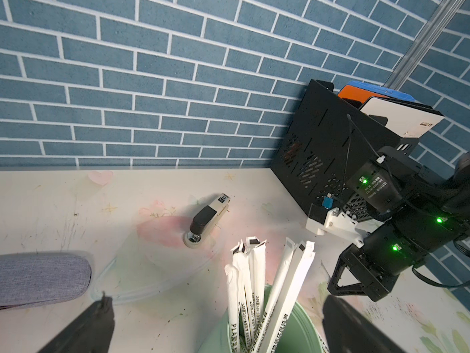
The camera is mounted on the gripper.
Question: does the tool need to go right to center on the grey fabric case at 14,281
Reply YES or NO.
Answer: NO

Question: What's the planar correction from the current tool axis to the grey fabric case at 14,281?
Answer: 0.279 m left; 0.172 m down.

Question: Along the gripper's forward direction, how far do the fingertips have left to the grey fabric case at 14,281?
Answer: 0.152 m forward.

